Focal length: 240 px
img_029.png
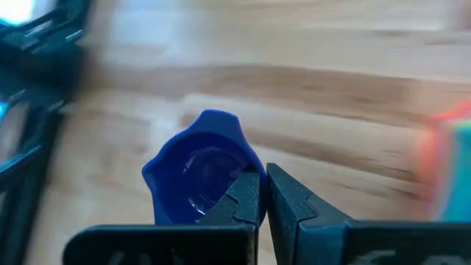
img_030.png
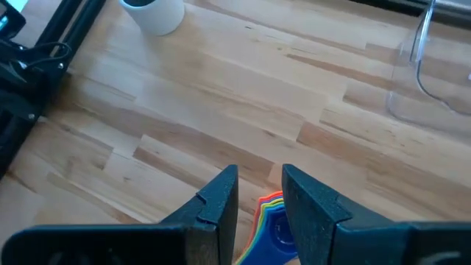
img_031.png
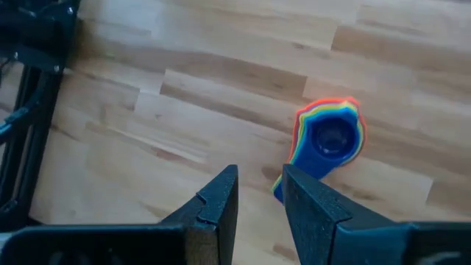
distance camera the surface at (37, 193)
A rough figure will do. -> 481 millimeters
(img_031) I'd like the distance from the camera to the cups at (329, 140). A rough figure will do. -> 275 millimeters
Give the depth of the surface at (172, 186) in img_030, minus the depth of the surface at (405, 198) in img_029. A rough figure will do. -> 199 millimeters
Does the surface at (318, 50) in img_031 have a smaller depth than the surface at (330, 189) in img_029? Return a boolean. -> false
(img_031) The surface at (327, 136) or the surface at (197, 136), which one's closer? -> the surface at (327, 136)
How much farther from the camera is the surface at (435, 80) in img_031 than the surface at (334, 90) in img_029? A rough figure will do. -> 78 millimeters
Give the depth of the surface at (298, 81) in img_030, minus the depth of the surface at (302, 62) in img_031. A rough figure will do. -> 54 millimeters
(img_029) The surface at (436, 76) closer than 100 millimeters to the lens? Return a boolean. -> false
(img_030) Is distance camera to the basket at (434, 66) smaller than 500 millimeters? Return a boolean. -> true
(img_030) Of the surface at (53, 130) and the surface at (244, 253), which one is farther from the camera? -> the surface at (53, 130)
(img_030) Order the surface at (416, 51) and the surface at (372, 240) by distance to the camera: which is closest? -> the surface at (372, 240)
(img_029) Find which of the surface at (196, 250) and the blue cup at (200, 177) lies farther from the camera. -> the blue cup at (200, 177)
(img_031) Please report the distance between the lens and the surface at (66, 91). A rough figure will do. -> 462 millimeters
